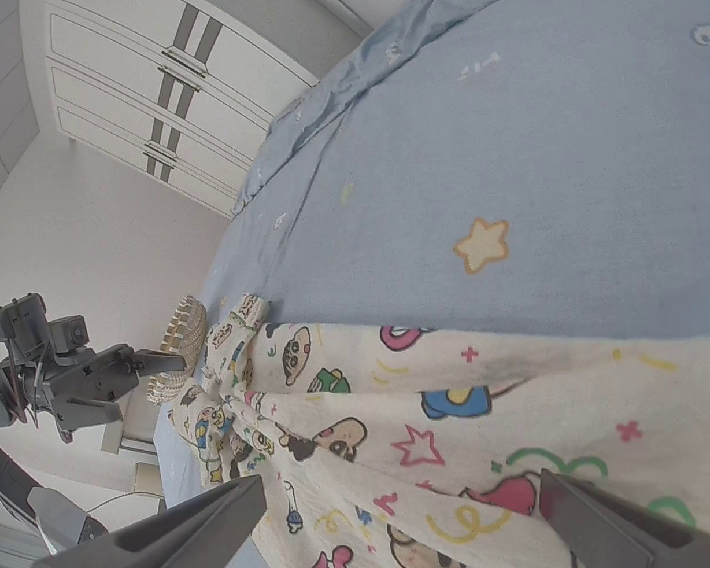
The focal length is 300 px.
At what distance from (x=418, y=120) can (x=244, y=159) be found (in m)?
1.703

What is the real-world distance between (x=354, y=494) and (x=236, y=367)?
0.787 feet

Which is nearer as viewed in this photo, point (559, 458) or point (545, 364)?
point (559, 458)

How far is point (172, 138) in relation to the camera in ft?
5.428

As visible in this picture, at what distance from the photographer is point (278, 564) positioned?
14.1 cm

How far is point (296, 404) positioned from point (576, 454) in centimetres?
16.6

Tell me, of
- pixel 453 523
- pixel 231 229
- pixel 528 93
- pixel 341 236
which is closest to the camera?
pixel 453 523

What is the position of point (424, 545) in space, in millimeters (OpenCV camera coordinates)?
(24, 100, 86)

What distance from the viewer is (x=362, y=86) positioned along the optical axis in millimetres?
547

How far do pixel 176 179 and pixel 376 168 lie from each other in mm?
2289

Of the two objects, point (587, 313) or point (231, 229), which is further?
point (231, 229)

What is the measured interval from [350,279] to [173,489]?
60.4cm

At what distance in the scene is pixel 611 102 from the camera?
12.8 cm

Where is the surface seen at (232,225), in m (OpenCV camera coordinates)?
(-0.516, -0.250, 1.235)

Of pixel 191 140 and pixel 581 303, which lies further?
pixel 191 140

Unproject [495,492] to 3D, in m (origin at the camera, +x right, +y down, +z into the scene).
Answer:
(0.051, 0.075, 0.085)

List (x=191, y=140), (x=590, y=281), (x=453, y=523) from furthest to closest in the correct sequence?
(x=191, y=140) > (x=590, y=281) > (x=453, y=523)

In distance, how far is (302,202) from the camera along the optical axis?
1.602 feet

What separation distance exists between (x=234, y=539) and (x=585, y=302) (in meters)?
0.150

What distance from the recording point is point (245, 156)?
170.7cm

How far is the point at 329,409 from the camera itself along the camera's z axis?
171 millimetres

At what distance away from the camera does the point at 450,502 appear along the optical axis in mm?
89

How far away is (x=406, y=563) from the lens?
8.7 centimetres
